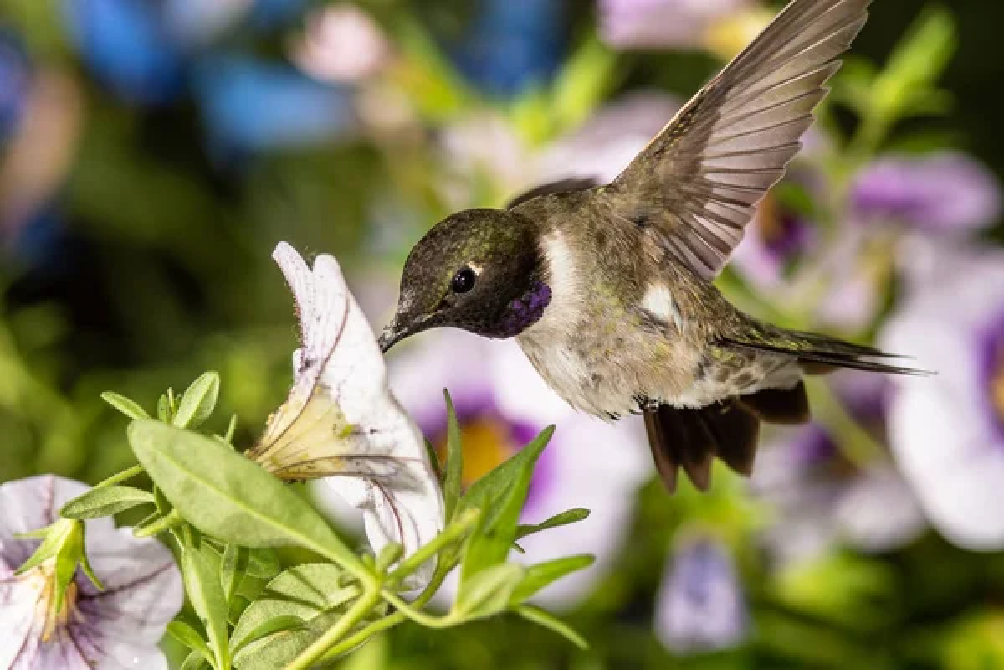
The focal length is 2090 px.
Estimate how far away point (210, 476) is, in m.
0.25
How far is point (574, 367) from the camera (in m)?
0.29
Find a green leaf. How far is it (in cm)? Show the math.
Pixel: (231, 493)
Edges: (129, 436), (365, 568)
Apparent size = √((365 - 129)² + (568 - 436)²) = 270 px
True size ≈ 3.2 cm
Distance from the camera = focal length × true size / apparent size = 2090 × 3.2 / 270 = 24.8 cm
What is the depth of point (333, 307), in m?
0.25
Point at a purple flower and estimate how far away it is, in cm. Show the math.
Pixel: (348, 417)
Edges: (281, 243), (415, 585)
Apparent size = √((415 - 281)² + (585 - 243)²) = 367 px
True size ≈ 4.6 cm
Distance from the camera = focal length × true size / apparent size = 2090 × 4.6 / 367 = 26.2 cm
